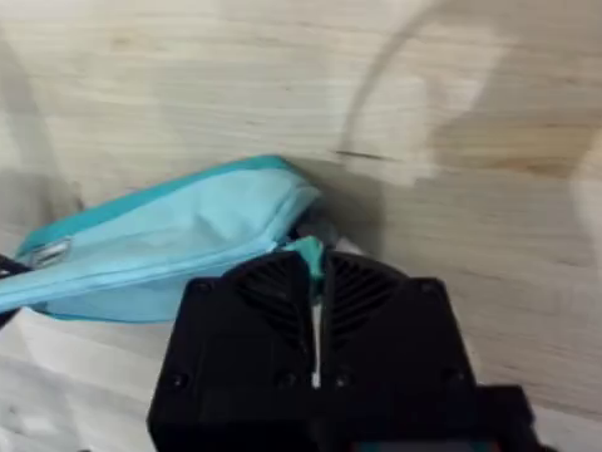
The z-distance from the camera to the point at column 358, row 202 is 276 mm.
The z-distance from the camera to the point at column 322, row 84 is 265 mm.
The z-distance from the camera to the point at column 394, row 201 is 269 mm.
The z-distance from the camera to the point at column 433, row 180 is 258 mm.
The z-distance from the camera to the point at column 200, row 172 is 301 mm.
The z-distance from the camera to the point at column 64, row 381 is 413 mm.
